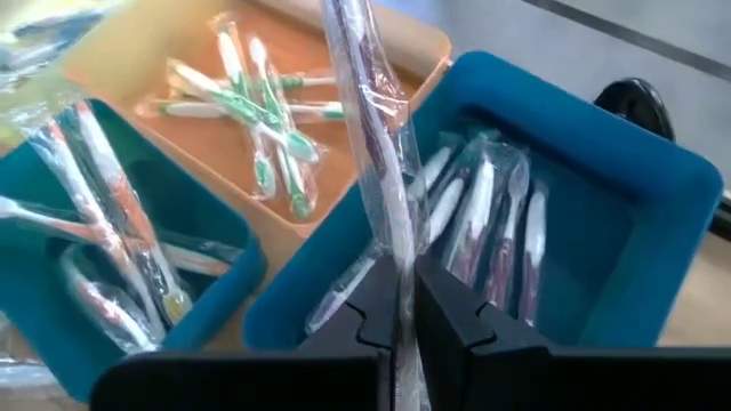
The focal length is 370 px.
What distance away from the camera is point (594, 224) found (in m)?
0.279

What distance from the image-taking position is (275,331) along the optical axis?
0.721 ft

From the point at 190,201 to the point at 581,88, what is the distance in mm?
1513

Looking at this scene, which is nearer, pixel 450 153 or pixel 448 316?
pixel 448 316

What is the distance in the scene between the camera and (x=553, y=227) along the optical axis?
27.9 cm

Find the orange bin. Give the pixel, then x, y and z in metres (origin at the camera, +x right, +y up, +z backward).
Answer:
(287, 114), at (-0.073, 0.078, -0.316)

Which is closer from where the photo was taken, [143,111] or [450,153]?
[450,153]

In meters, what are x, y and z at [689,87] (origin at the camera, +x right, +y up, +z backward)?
(1.190, 0.444, -1.378)

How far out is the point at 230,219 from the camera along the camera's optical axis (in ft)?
0.833

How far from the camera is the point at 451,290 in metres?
0.080

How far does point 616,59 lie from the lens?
144.1 centimetres

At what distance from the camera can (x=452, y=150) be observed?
0.305m

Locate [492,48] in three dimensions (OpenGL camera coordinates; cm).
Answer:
(48.1, 63.0, -147.9)

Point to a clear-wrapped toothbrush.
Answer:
(366, 114)

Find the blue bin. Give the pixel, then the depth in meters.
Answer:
(553, 230), 0.279 meters

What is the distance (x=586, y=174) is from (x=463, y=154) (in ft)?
0.321

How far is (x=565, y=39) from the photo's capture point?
1492mm

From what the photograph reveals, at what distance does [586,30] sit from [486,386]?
1.852 meters

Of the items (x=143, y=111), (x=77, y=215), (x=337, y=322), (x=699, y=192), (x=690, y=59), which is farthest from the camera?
(x=690, y=59)

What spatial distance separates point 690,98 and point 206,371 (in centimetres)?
182.6
